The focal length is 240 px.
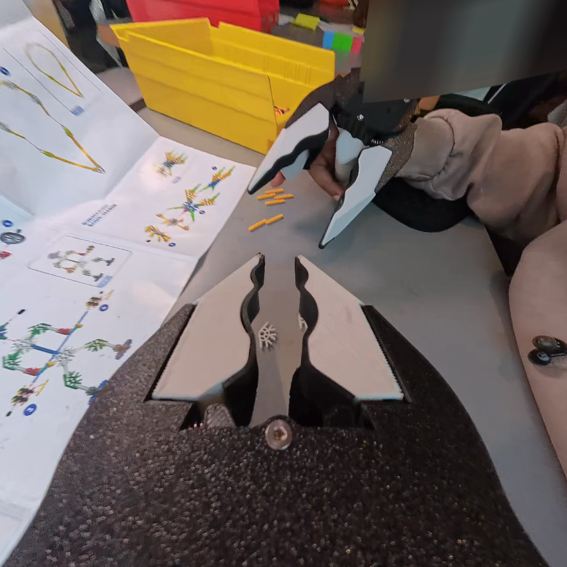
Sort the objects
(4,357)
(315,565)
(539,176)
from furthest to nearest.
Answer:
(539,176), (4,357), (315,565)

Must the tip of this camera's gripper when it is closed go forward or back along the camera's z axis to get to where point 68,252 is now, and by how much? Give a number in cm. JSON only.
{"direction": "forward", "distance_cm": 7.6}

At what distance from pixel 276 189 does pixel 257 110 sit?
115mm

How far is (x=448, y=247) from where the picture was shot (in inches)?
11.36

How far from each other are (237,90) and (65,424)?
397 mm

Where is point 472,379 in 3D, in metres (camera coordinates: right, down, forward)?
(0.153, 0.078, 0.193)

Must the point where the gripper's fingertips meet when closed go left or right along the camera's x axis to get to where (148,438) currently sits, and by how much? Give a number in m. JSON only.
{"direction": "left", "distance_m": 0.031}

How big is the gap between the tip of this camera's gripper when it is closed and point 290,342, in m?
0.078

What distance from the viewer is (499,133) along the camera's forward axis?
261 millimetres

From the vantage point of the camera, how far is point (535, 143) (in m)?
0.267

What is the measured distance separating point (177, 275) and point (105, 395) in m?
0.174

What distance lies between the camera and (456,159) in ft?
0.888

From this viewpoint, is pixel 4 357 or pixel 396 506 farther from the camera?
pixel 4 357

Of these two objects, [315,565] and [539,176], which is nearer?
[315,565]

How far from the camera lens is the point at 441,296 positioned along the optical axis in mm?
242

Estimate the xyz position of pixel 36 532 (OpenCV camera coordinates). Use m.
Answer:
(-0.043, 0.044, 0.042)

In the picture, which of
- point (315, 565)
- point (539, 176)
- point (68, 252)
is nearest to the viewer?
point (315, 565)

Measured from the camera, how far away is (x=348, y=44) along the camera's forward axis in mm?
627

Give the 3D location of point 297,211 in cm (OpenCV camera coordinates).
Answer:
(1.8, -9.2, 30.3)

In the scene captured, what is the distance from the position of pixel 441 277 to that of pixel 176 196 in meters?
0.322

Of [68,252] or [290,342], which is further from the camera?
[68,252]

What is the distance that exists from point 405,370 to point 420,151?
0.937 ft

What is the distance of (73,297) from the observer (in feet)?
0.661

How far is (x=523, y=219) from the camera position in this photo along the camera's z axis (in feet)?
0.962

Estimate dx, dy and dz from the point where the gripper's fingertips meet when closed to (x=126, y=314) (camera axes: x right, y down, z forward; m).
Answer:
(-0.130, 0.040, 0.045)

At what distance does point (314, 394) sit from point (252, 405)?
0.359 feet

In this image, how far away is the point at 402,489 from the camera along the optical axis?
0.145ft
